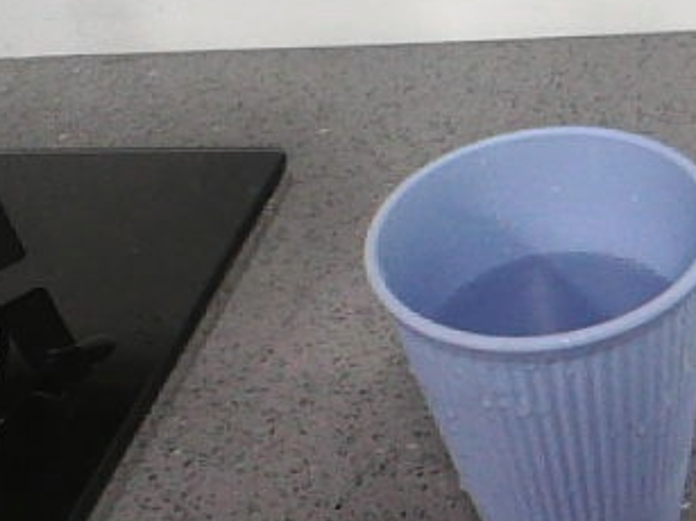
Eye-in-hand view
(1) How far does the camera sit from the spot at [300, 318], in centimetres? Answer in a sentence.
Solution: Seen from the camera, the spot at [300, 318] lies at a depth of 41.8 centimetres.
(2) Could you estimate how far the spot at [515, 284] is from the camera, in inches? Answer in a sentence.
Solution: The spot at [515, 284] is at a depth of 11.8 inches.
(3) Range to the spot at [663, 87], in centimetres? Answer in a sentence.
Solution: Seen from the camera, the spot at [663, 87] lies at a depth of 48.2 centimetres.
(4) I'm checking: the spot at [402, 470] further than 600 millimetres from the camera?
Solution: no
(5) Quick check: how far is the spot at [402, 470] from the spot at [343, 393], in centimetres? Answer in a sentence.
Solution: The Euclidean distance from the spot at [402, 470] to the spot at [343, 393] measures 4.3 centimetres.
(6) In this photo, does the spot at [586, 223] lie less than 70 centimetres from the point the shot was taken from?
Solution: yes
